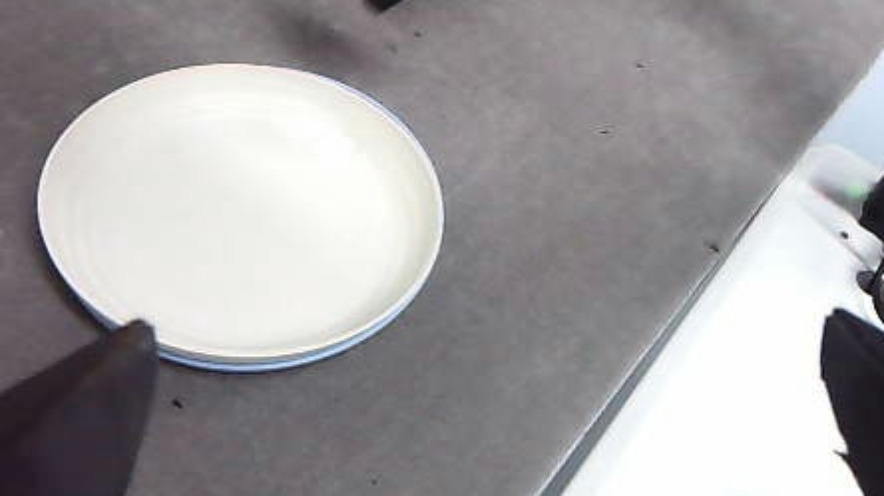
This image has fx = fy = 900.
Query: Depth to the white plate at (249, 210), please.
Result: I'd say 505mm.
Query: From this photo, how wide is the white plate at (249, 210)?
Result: Around 209mm across.
